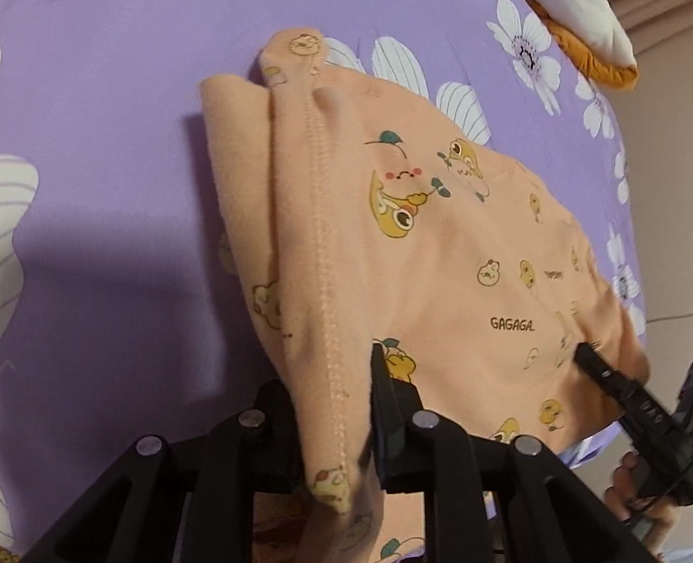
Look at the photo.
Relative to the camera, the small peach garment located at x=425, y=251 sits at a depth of 0.134 m.
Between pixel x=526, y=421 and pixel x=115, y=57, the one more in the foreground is pixel x=115, y=57.
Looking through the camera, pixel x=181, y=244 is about 0.099 m away.
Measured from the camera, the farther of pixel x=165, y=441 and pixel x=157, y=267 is pixel x=157, y=267.
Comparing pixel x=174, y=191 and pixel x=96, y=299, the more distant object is pixel x=174, y=191.
